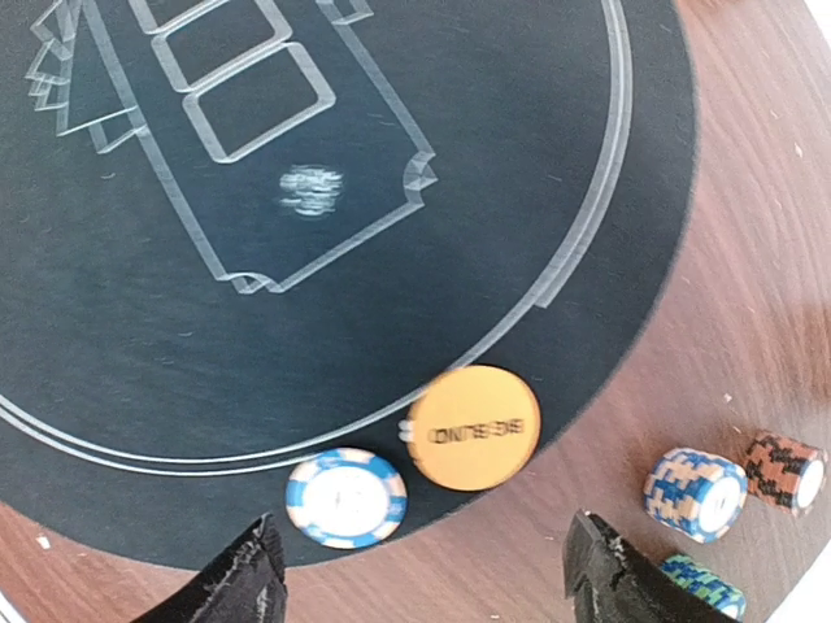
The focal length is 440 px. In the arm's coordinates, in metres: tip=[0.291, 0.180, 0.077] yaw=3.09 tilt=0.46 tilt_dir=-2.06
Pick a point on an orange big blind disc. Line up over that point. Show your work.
Orange big blind disc: at (474, 421)
Spot straight below the gripper: (395, 464)
Error right in the picture ~ 0.030 m
Error up in the picture ~ 0.014 m
Picture right, in the arm's axes = (cos(yaw), sin(yaw)) = (cos(3.09), sin(3.09)) = (-0.999, 0.052)
Picture up, in the arm's axes = (-sin(yaw), cos(yaw)) = (-0.052, -0.999)
Move = error right * picture right + error up * picture up = 0.030 * (-0.999, 0.052) + 0.014 * (-0.052, -0.999) = (-0.031, -0.012) m
Goal = tip + move = (0.291, 0.180) + (-0.031, -0.012) = (0.260, 0.168) m
Distance to move = sqrt((-0.031)**2 + (-0.012)**2) = 0.033 m
Lined up before the move (within 0.02 m)? 0.033 >= 0.02, so no
